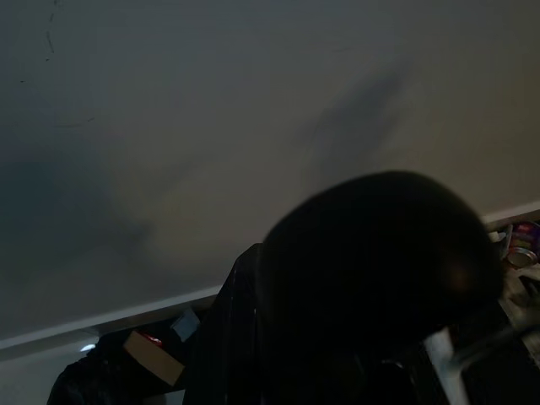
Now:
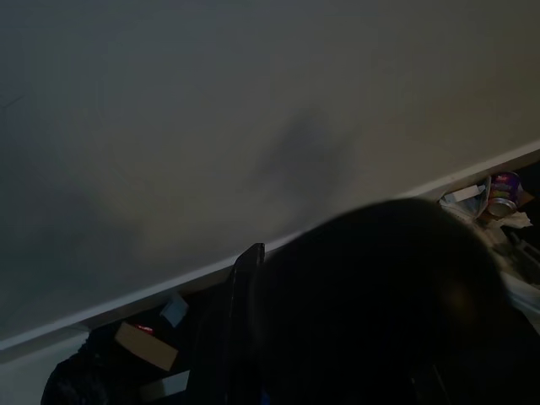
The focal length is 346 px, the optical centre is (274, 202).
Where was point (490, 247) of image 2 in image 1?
[507, 297]
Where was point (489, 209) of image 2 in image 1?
[509, 258]
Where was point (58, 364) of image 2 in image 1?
[67, 366]
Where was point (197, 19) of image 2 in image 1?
[254, 60]
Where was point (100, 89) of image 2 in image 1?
[159, 113]
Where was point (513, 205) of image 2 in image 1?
[534, 256]
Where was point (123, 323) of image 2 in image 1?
[133, 332]
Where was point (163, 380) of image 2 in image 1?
[166, 395]
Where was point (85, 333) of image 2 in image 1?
[95, 338]
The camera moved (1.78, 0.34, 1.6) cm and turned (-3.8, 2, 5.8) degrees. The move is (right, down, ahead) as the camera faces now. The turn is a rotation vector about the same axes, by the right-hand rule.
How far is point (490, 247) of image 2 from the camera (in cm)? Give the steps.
In image 1: (507, 297)
Lens distortion: small
Without the rotation = (507, 297) rotated by (3.8, -2, -5.8) degrees = (494, 249)
Disparity in x = 494 - 490 = 4 px, too small to triangulate
Estimated depth ≈ 71.6 cm
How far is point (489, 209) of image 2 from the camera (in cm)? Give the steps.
In image 1: (509, 258)
Lens distortion: small
Without the rotation = (509, 258) rotated by (3.8, -2, -5.8) degrees = (494, 211)
Disparity in x = 494 - 489 = 5 px, too small to triangulate
Estimated depth ≈ 71.3 cm
